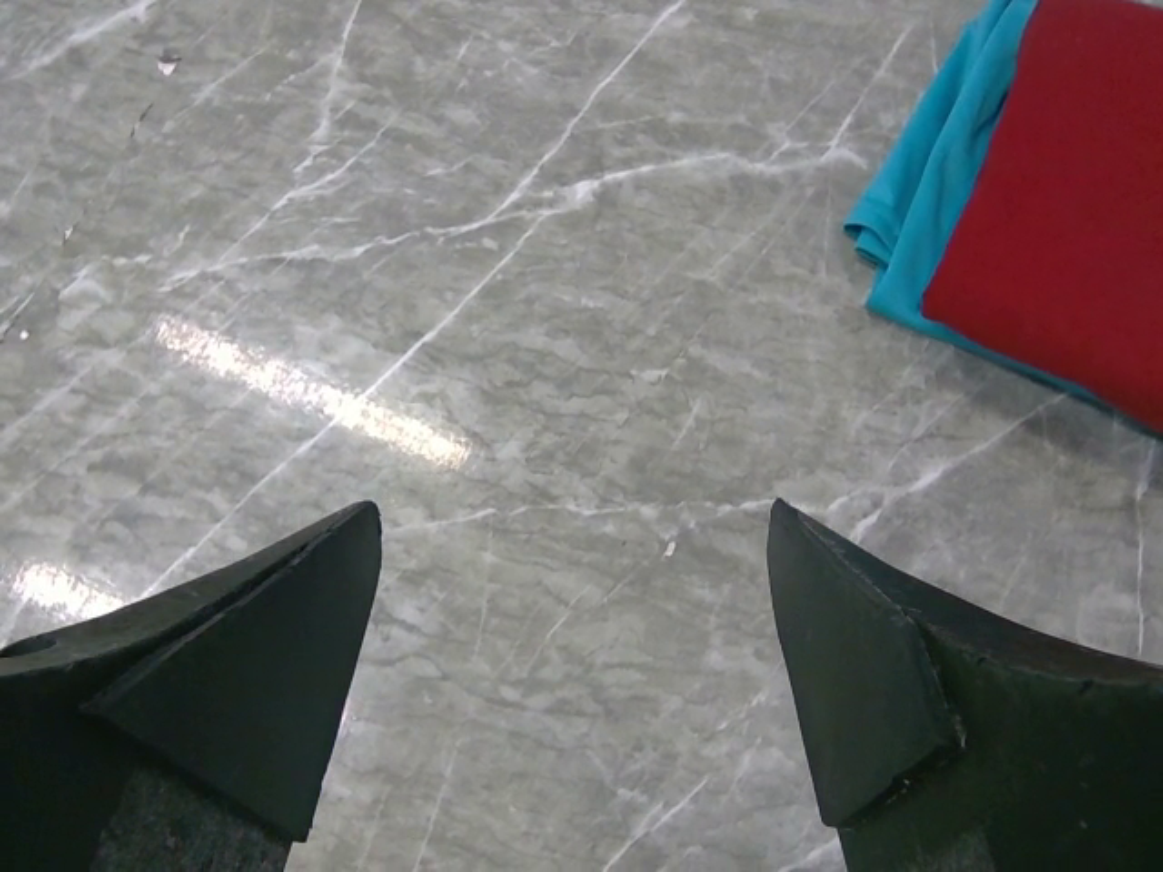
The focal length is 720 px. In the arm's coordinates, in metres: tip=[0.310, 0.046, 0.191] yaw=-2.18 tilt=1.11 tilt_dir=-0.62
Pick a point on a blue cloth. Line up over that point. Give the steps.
Blue cloth: pixel (902, 222)
Going straight down, the gripper lands at: (582, 566)
Gap right in the image ≈ 0.157 m
Gap up in the image ≈ 0.165 m
Image right, in the arm's axes = (cos(yaw), sin(yaw)) = (cos(-2.18), sin(-2.18)) = (-0.572, -0.820)
Image up, in the arm's axes = (-sin(yaw), cos(yaw)) = (0.820, -0.572)
Move = gap right * image right + gap up * image up = 0.157 * (-0.572, -0.820) + 0.165 * (0.820, -0.572) = (0.045, -0.223) m
Goal = tip + move = (0.310, 0.046) + (0.045, -0.223) = (0.355, -0.177) m
Length of the move = sqrt(0.045^2 + (-0.223)^2) = 0.227 m
Lined up before the move (within 0.02 m)? 0.227 >= 0.02, so no
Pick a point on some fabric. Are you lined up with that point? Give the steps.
Fabric: pixel (1047, 277)
Going straight down, the gripper lands at: (582, 566)
Gap right in the image ≈ 0.192 m
Gap up in the image ≈ 0.114 m
Image right, in the arm's axes = (cos(yaw), sin(yaw)) = (cos(-2.18), sin(-2.18)) = (-0.572, -0.820)
Image up, in the arm's axes = (-sin(yaw), cos(yaw)) = (0.820, -0.572)
Move = gap right * image right + gap up * image up = 0.192 * (-0.572, -0.820) + 0.114 * (0.820, -0.572) = (-0.016, -0.223) m
Goal = tip + move = (0.310, 0.046) + (-0.016, -0.223) = (0.294, -0.177) m
Length of the move = sqrt((-0.016)^2 + (-0.223)^2) = 0.224 m
Lined up (within 0.02 m)? 0.224 >= 0.02, so no
